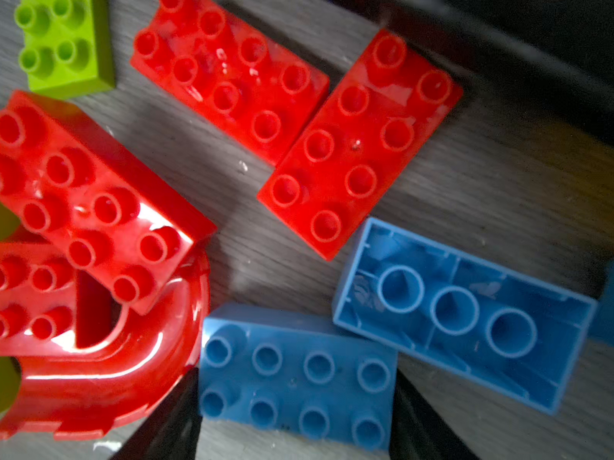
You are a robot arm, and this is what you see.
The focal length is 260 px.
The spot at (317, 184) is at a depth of 0.082 metres.
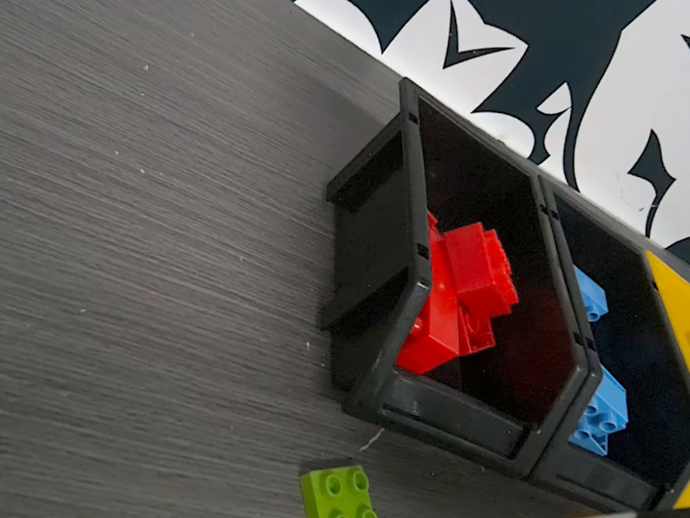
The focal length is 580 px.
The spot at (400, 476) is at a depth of 0.305 metres.
